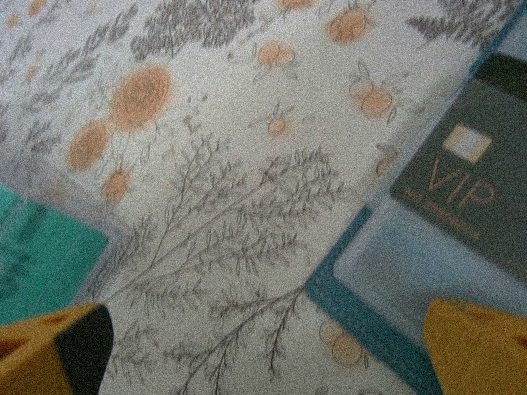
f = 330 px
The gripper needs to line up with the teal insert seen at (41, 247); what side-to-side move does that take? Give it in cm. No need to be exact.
left: 10 centimeters

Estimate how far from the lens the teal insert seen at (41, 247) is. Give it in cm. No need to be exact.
about 14 centimeters

